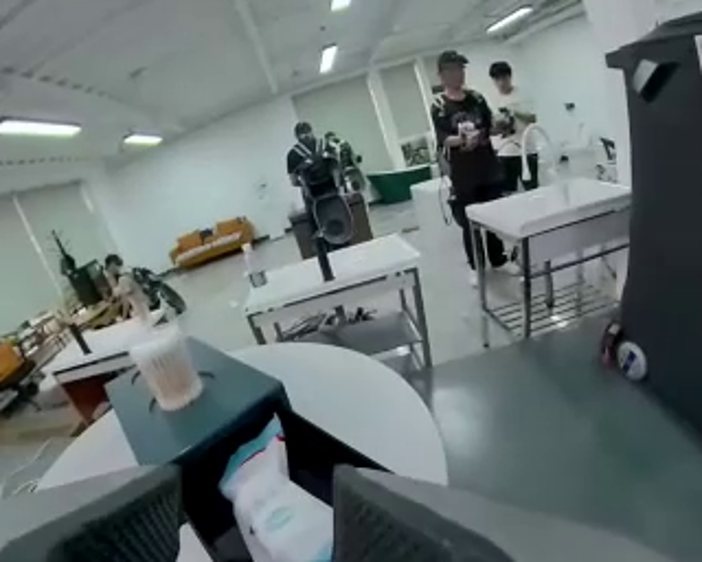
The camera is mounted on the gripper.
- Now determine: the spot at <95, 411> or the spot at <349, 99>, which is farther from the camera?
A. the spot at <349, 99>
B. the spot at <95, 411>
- A
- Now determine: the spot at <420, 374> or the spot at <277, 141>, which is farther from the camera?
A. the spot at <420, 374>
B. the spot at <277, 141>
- B
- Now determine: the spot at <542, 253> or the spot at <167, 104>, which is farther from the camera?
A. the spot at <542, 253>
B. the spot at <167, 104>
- B
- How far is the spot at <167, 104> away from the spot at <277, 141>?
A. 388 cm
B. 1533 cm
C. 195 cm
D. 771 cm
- C
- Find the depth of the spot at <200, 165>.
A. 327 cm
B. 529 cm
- B
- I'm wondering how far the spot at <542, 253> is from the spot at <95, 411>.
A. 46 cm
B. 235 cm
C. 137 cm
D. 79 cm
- B
